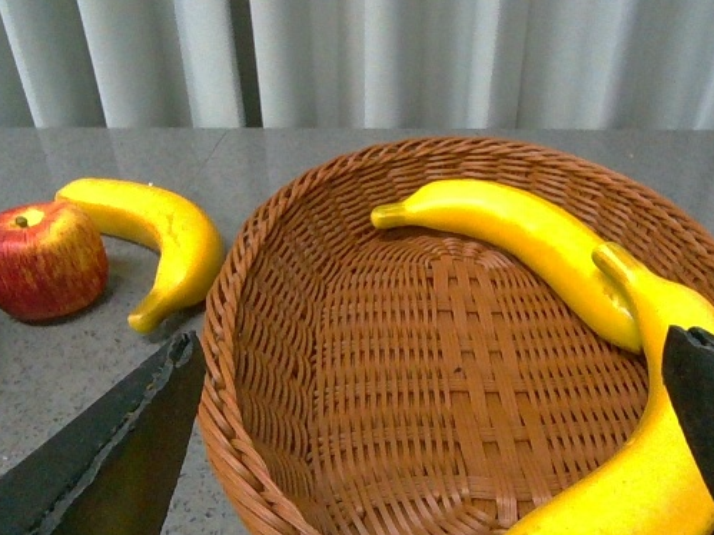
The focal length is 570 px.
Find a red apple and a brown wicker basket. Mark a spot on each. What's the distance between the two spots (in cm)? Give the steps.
Red apple: at (40, 259), depth ≈ 32.1 cm
Brown wicker basket: at (405, 391), depth ≈ 28.4 cm
Difference in the image plane ≈ 21.4 cm
Depth difference = 32.1 - 28.4 = 3.7 cm
Total distance = √(difference in the image plane² + depth difference²) = √(21.4² + 3.7²) = 21.7 cm
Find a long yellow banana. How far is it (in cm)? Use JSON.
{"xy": [155, 216], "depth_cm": 38.2}
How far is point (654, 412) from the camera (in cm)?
21.6
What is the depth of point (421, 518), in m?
0.227
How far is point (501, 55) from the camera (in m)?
0.602
